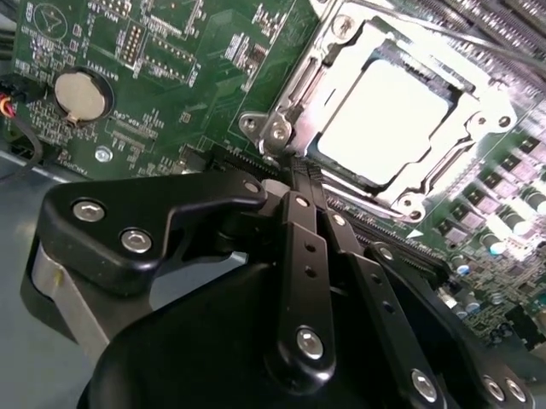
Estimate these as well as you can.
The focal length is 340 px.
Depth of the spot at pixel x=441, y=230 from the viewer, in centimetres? approx. 17.1 cm
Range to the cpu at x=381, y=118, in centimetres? approx. 13.6 cm
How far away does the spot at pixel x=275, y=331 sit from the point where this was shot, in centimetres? approx. 6.4 cm
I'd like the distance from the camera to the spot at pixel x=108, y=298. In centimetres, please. approx. 6.9 cm
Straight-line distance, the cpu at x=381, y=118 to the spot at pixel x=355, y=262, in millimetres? approx. 67 mm
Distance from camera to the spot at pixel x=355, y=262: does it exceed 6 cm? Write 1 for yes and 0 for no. 1
